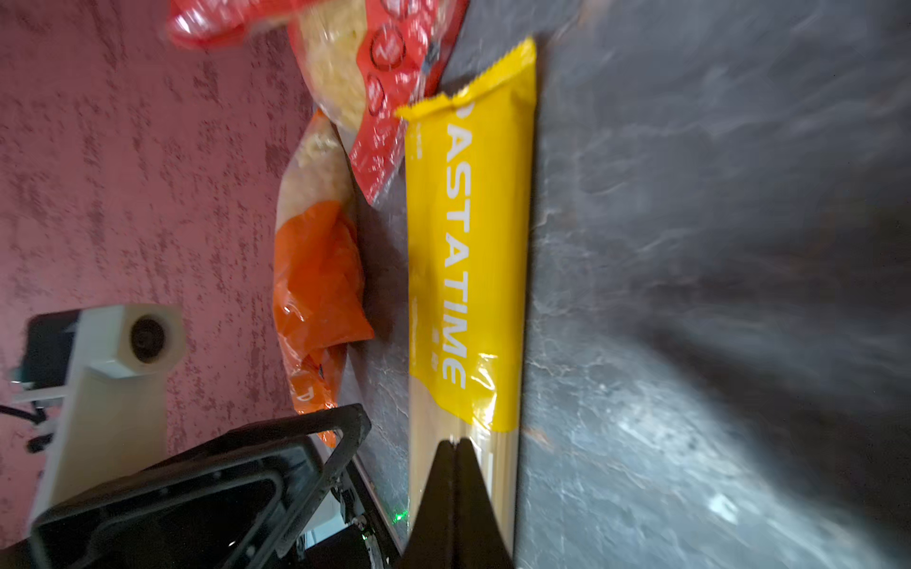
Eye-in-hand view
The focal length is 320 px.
Operator: What sign is the orange bag at (318,291)'s horizontal offset from centre if leftward counts as positive, negative or positive?
Robot: positive
Operator: Which half of the photo could be discarded by mistake without losing the orange bag at (318,291), left or right?
Robot: right
